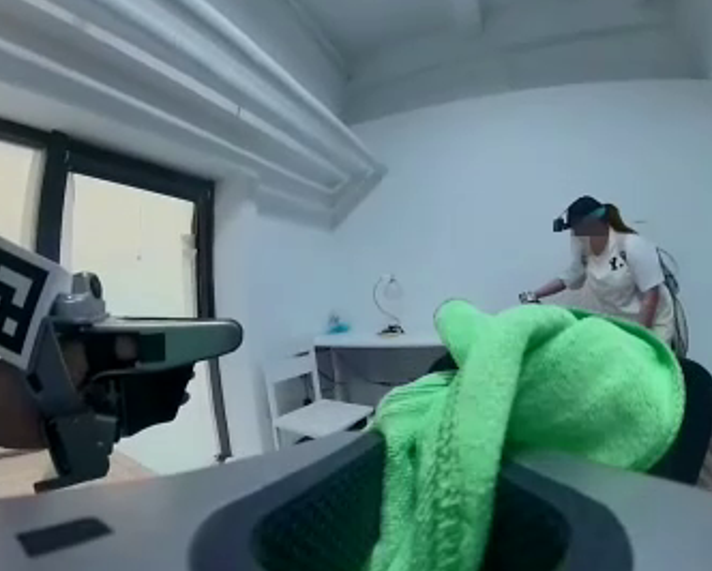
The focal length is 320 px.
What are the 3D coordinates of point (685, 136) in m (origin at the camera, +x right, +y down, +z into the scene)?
(2.459, -1.155, 1.533)

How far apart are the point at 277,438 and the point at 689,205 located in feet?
10.64

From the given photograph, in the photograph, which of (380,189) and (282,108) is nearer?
(282,108)

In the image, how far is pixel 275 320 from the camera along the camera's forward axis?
6.828ft

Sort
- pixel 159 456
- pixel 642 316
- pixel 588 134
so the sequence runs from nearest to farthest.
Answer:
pixel 642 316
pixel 159 456
pixel 588 134

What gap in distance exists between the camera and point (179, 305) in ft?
5.94

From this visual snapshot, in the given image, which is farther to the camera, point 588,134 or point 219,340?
point 588,134

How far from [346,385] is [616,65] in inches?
136.56

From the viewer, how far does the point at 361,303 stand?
8.731ft

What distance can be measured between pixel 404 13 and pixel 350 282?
2.46 metres

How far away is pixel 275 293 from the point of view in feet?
6.99

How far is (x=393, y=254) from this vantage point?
2573 mm

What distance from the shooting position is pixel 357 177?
108.15 inches

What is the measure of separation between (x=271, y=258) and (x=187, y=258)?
0.52m

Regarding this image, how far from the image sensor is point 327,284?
2663mm

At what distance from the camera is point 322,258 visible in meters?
2.65

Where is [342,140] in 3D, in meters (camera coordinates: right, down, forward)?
(-0.118, -1.004, 2.144)

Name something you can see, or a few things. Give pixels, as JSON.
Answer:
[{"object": "green cloth", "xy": [556, 381]}]
